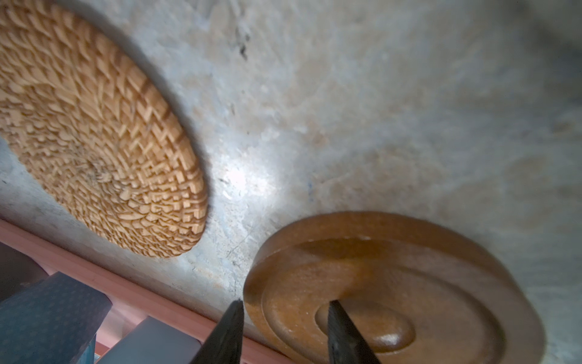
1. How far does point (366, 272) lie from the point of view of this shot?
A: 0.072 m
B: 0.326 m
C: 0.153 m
A
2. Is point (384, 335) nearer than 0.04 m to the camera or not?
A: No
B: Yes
A
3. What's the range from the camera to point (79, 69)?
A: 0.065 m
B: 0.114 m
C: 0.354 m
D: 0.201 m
A
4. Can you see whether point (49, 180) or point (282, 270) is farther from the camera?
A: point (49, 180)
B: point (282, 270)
A
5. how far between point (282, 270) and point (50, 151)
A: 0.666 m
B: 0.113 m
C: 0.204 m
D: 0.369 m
B
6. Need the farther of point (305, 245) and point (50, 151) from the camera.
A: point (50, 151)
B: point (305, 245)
A
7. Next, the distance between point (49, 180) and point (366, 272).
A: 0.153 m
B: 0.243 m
A
